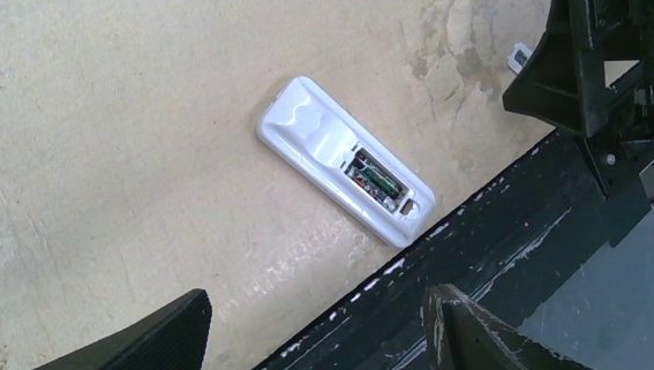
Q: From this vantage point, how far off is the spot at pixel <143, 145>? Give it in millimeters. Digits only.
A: 288
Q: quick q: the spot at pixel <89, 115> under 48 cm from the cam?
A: yes
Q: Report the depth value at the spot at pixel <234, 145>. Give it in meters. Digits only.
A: 0.308
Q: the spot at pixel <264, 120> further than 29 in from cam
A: no
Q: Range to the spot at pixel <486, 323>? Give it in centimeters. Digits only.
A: 10.6
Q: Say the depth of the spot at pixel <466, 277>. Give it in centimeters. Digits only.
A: 37.3
